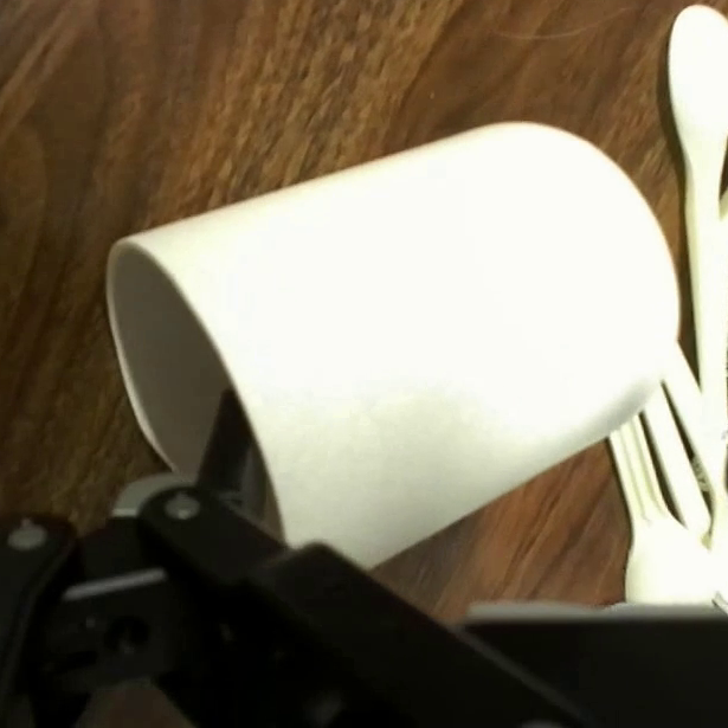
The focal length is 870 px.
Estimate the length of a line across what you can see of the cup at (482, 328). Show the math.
Actual size ≈ 12.3 cm
Endpoints: (145, 433), (673, 269)
Apparent size = √((673 - 145)² + (433 - 269)²) = 553 px
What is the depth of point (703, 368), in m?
0.31
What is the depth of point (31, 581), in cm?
9.7
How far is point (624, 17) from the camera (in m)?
0.27
